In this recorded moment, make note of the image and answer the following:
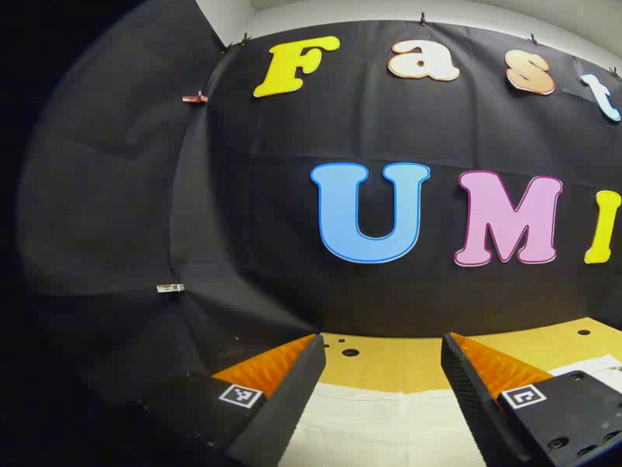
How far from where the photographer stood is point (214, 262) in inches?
33.08

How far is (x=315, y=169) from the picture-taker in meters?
0.711

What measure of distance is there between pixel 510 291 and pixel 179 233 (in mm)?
1146

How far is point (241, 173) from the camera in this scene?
2.607 feet

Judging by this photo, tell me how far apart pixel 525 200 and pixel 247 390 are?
0.825 metres

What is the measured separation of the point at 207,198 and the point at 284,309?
0.512m

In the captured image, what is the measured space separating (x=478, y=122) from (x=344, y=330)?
3.028 ft

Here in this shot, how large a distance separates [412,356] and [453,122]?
2.762 ft

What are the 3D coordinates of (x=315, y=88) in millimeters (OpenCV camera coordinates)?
(-22, -543, 708)

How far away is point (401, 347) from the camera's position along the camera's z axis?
71.8cm

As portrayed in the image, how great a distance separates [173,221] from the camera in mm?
808

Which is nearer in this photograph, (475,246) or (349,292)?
(475,246)

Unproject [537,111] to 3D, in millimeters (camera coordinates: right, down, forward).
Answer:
(721, -485, 468)

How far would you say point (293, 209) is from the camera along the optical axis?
753mm

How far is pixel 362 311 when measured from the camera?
0.764m

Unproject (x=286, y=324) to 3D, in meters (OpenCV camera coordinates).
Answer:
(-0.107, 0.376, 0.864)

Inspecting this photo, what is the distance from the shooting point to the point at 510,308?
59.1 centimetres

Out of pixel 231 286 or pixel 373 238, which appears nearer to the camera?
pixel 373 238

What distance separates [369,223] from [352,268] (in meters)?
0.170

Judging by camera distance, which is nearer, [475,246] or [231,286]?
[475,246]

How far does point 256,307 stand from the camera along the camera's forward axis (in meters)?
0.844
